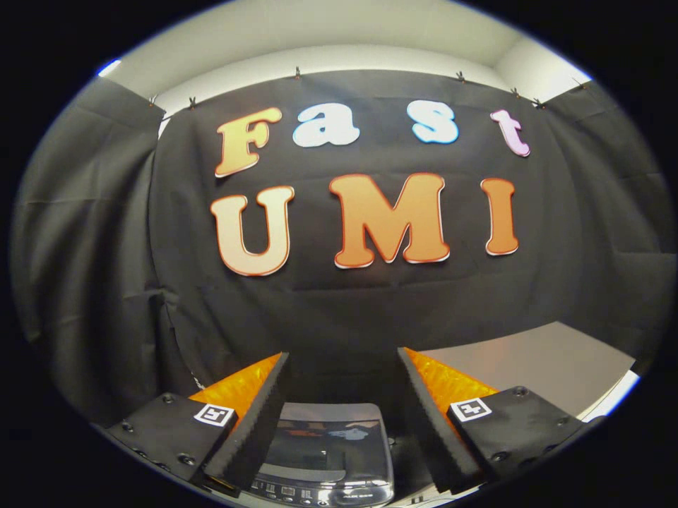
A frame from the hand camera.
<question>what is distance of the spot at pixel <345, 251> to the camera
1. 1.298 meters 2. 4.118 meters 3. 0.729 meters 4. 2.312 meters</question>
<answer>3. 0.729 meters</answer>
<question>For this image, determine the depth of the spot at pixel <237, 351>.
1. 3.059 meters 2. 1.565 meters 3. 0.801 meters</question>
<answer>3. 0.801 meters</answer>
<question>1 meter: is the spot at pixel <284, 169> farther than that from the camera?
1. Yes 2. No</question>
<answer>2. No</answer>
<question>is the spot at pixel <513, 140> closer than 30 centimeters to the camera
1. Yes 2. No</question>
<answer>2. No</answer>
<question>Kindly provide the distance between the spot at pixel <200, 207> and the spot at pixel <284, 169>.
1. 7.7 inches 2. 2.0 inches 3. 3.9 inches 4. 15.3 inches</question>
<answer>4. 15.3 inches</answer>
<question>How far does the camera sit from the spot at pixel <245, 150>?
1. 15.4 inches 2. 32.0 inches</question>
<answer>2. 32.0 inches</answer>
